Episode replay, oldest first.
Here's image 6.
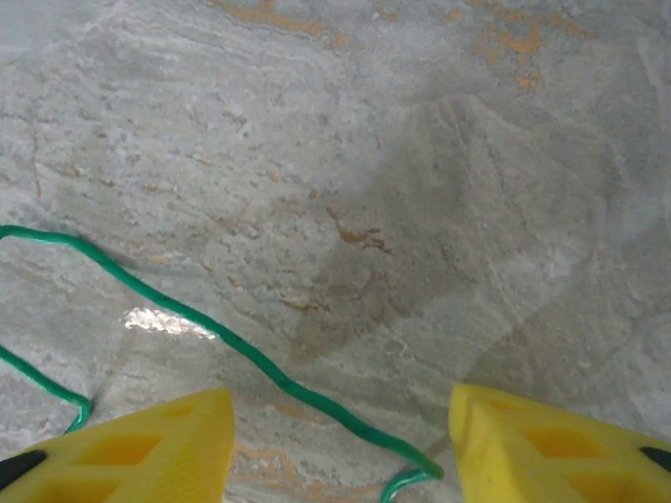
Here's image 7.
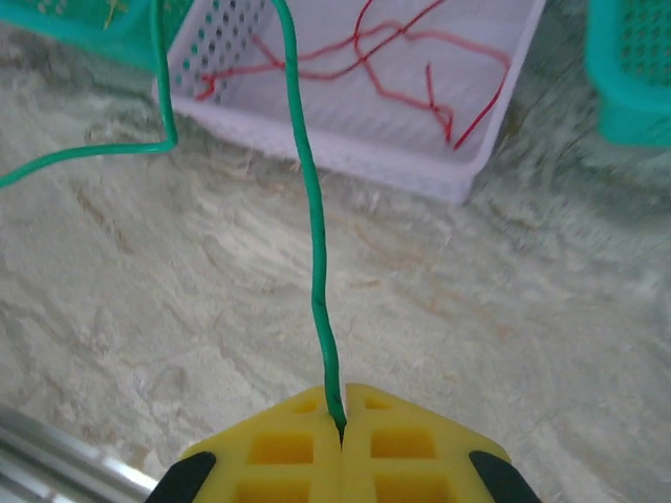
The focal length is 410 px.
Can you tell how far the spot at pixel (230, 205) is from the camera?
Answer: 366mm
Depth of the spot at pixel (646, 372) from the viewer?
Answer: 258mm
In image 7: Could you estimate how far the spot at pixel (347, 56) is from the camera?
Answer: 370mm
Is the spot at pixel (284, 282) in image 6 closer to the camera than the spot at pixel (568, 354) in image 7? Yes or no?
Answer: yes
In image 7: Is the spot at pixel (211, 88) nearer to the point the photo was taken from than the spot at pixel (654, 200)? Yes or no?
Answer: no
